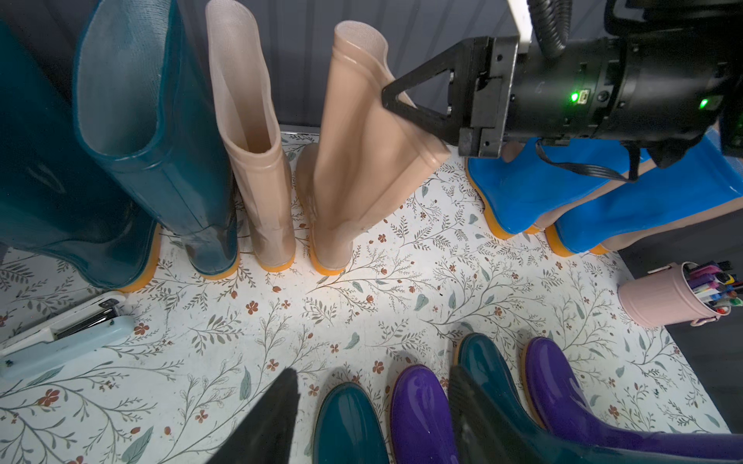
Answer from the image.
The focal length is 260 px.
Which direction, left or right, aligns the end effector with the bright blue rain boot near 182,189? Left, judging by the image.
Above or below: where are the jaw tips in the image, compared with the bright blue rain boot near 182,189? The jaw tips appear below the bright blue rain boot near 182,189 in the image.
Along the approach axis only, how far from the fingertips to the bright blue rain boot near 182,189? 115 mm in the pointing direction.
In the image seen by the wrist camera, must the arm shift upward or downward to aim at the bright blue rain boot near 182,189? Should be up.
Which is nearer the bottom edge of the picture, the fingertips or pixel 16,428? Pixel 16,428 is closer to the bottom edge than the fingertips.
